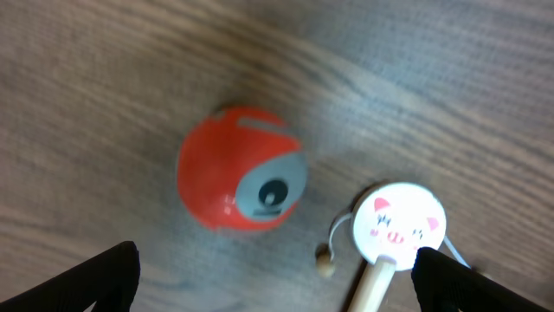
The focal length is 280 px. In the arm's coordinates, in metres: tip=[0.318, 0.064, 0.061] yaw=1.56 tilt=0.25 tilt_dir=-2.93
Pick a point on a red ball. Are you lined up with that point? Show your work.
Red ball: at (241, 165)
Spot straight below the gripper: (278, 226)
Error right in the picture: about -0.013 m
Error up in the picture: about 0.028 m
Picture right, in the arm's axes = (cos(yaw), sin(yaw)) = (cos(1.56), sin(1.56)) = (0.011, 1.000)
Picture up, in the arm's axes = (-sin(yaw), cos(yaw)) = (-1.000, 0.011)
Move = error right * picture right + error up * picture up = -0.013 * (0.011, 1.000) + 0.028 * (-1.000, 0.011) = (-0.028, -0.013) m
Target = tip + move = (0.318, 0.064) + (-0.028, -0.013) = (0.290, 0.051) m
Length of the move = sqrt((-0.028)^2 + (-0.013)^2) = 0.031 m
Lined up (within 0.02 m)? 0.031 >= 0.02, so no
